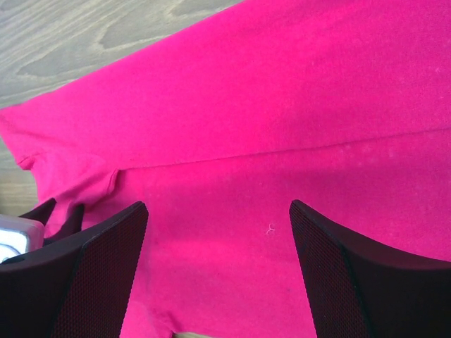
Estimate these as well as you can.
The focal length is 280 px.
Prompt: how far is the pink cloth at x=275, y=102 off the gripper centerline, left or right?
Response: right by 4.7 cm

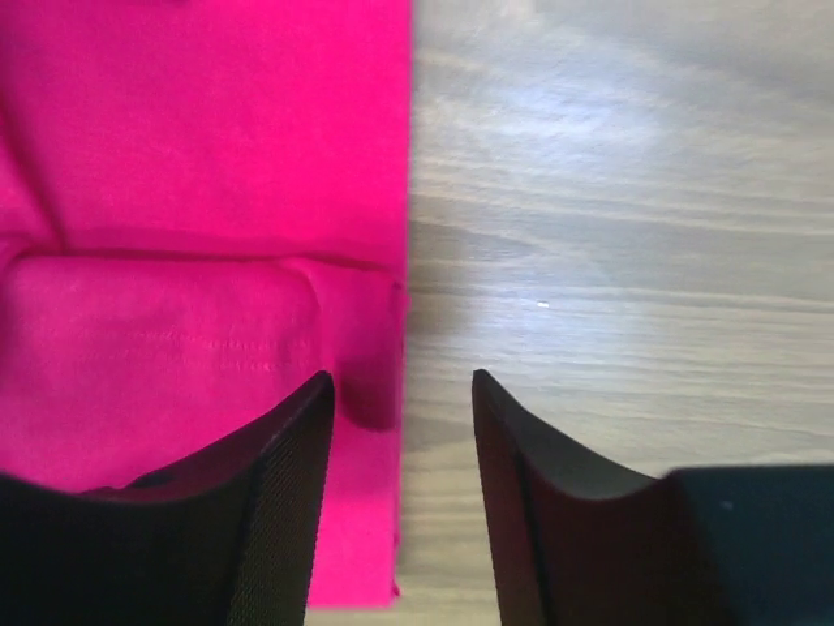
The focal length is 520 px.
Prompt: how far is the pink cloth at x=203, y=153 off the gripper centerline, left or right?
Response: left by 6.0 cm

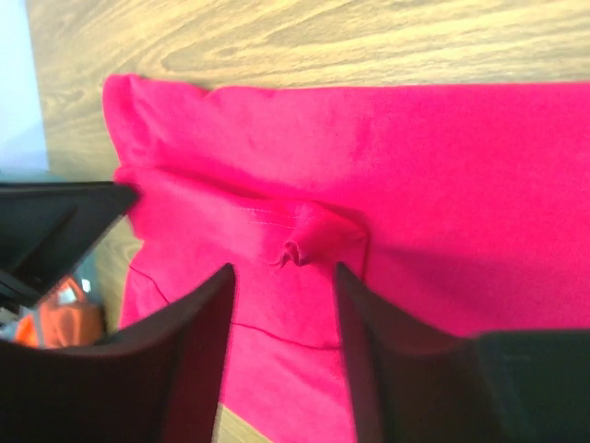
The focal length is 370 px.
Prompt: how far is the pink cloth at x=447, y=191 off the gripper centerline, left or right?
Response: right by 6.1 cm

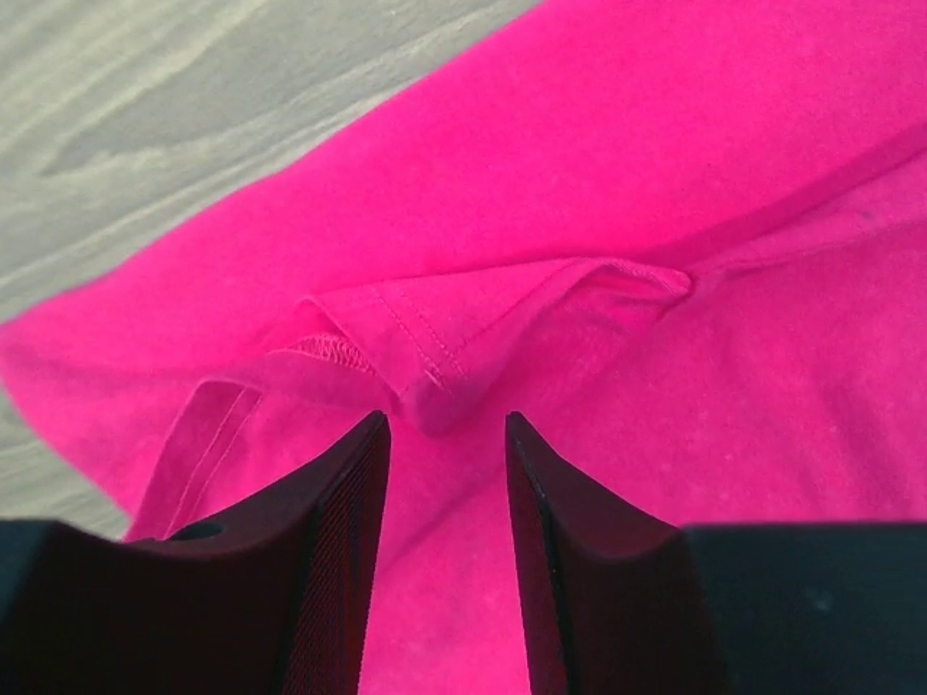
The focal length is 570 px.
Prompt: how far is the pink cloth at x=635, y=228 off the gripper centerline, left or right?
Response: right by 5.8 cm

